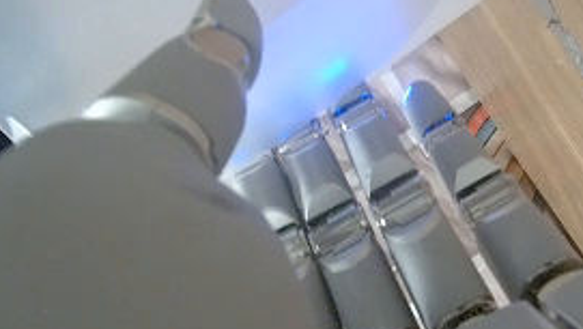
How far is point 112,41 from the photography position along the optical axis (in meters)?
0.140

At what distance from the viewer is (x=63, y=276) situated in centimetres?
5.5

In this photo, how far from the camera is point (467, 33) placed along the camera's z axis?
0.520 metres

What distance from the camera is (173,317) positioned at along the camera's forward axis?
5.4 centimetres

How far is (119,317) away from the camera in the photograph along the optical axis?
0.174 ft

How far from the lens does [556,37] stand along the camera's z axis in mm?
352

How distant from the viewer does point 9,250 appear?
0.185 ft

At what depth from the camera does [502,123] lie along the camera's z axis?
564 millimetres
